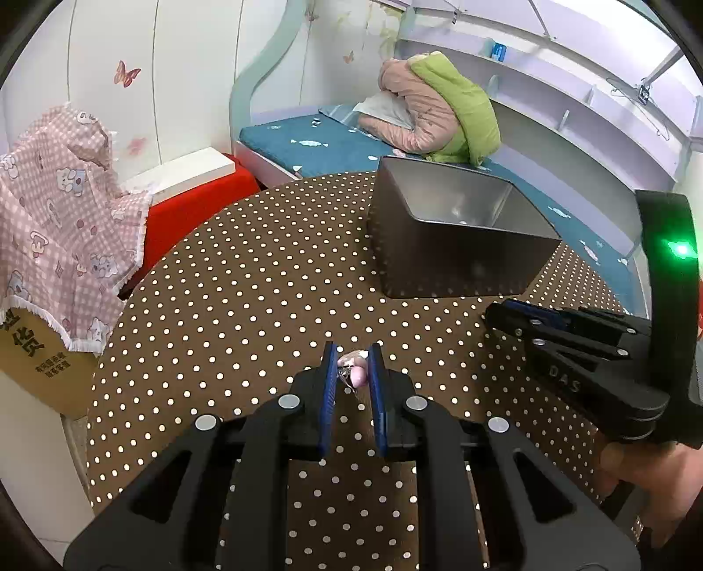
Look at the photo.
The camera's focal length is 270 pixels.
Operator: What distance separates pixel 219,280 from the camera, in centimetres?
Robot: Roughly 17.9 centimetres from the viewpoint.
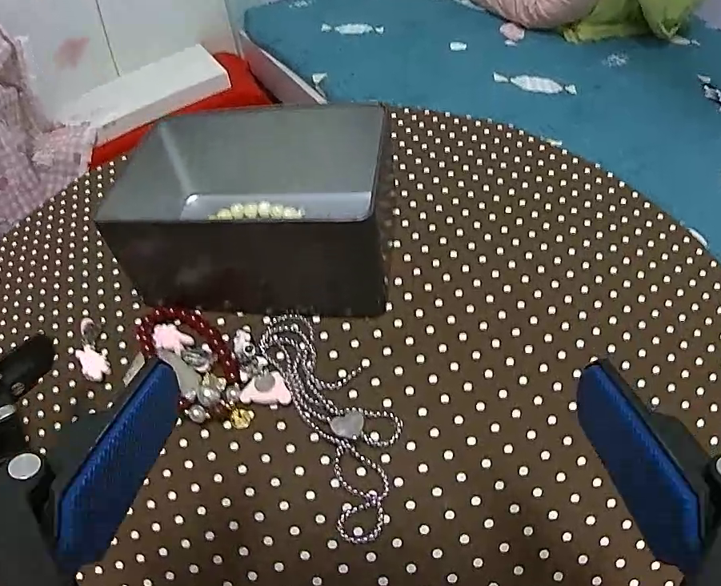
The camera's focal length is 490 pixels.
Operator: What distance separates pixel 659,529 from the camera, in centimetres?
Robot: Roughly 6.8 centimetres from the viewpoint.
